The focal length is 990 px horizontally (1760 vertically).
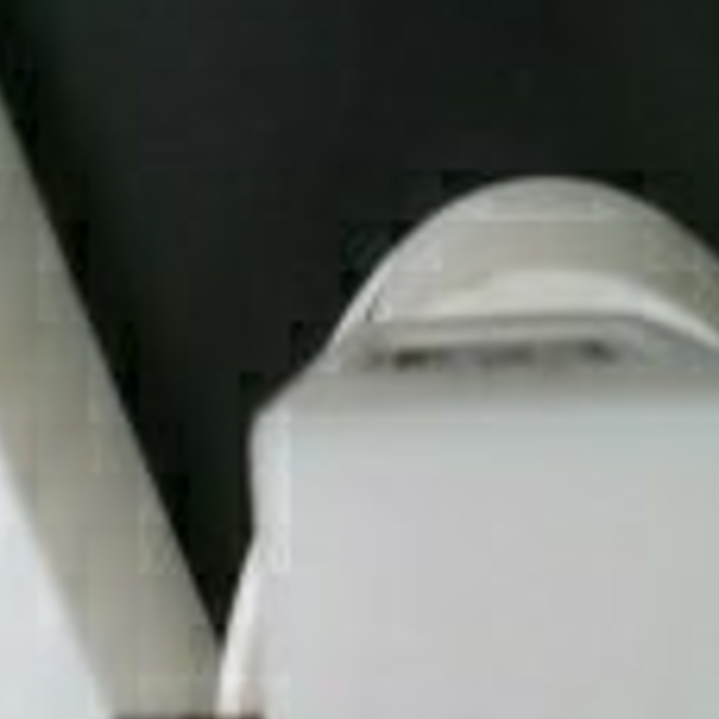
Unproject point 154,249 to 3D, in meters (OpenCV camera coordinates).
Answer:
(-0.034, -0.011, 0.171)

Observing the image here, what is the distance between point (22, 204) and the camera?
6.45 inches

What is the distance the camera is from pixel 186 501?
17.9 centimetres

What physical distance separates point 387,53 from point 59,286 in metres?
0.06

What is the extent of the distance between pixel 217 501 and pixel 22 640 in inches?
1.43

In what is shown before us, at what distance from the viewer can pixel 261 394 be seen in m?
0.17

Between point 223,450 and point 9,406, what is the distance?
0.04 m

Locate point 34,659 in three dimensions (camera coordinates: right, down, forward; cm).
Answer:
(-4.7, 2.4, 15.2)

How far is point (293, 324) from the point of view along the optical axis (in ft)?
0.55

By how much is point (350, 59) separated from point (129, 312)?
0.151 ft

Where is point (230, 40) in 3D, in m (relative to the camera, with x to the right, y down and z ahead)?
(-0.021, -0.029, 0.161)

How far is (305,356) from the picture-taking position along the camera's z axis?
17.0 centimetres

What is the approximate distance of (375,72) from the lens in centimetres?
15.8

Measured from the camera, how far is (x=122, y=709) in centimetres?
15.4

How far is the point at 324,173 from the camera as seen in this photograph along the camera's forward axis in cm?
16.3

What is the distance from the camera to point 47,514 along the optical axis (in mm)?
151

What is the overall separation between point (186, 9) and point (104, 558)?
0.05 m
